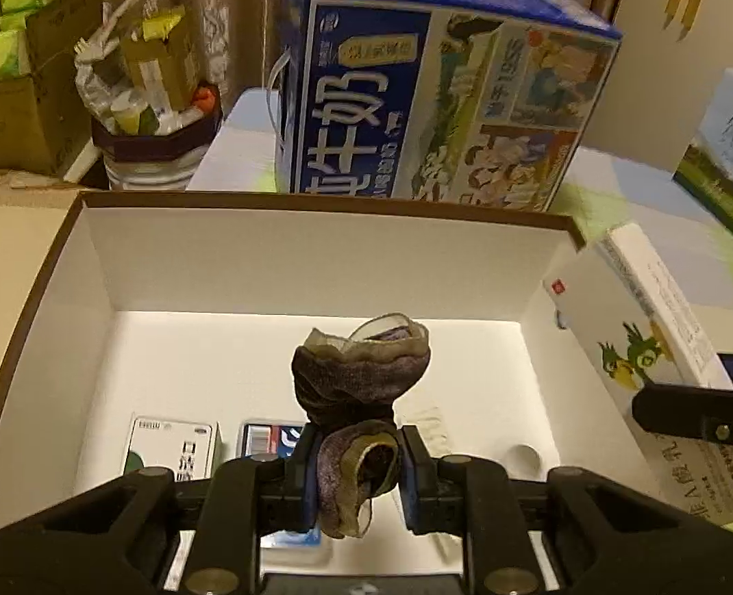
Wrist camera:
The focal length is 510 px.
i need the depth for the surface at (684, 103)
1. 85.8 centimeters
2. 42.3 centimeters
1. 85.8 centimeters
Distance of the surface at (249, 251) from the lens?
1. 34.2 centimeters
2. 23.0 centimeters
1. 34.2 centimeters
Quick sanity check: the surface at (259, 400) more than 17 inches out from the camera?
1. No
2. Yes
1. No
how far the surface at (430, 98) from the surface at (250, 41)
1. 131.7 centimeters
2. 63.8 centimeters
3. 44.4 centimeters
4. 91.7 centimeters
1. 131.7 centimeters
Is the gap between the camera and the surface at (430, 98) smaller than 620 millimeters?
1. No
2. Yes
2. Yes
